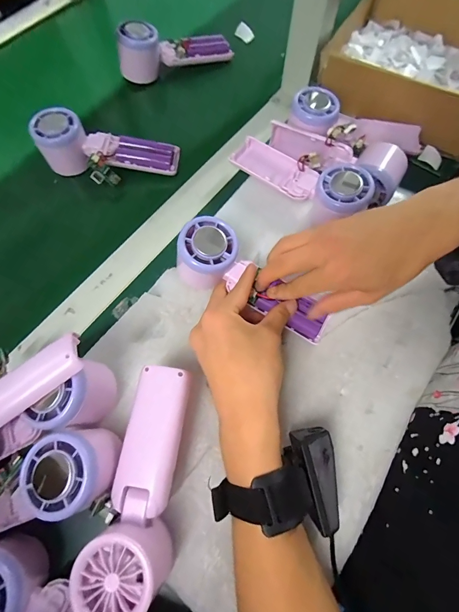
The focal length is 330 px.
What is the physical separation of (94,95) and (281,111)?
0.479 metres

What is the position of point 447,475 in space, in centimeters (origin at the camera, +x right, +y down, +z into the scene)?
(14.9, 11.6, 22.6)

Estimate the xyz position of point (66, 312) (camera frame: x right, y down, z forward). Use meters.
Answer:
(-0.169, 0.006, 0.344)

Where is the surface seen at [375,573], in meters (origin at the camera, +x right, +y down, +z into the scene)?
(0.113, 0.206, 0.255)

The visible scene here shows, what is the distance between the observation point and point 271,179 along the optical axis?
15.06 inches

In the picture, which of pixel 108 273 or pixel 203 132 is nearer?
pixel 108 273

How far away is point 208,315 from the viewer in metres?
0.264

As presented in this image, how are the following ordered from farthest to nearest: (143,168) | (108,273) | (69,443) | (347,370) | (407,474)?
(143,168), (108,273), (347,370), (407,474), (69,443)

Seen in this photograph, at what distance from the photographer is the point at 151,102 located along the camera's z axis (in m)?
0.505

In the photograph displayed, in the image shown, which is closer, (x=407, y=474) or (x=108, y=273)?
(x=407, y=474)

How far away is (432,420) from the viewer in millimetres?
267

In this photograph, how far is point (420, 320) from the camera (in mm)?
327

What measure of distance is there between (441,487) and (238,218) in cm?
31.0

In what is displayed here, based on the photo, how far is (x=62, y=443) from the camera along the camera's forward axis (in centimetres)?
23.6

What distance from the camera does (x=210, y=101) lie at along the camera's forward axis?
54.8 cm

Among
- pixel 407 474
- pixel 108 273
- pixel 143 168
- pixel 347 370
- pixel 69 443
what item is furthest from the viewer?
pixel 143 168

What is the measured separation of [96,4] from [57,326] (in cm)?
62.1

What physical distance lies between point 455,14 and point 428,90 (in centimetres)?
20.6

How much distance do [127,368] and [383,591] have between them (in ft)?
0.870

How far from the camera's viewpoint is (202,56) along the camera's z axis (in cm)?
47.9

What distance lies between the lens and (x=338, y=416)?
29.4 cm

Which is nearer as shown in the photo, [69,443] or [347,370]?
[69,443]

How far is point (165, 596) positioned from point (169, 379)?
0.544ft
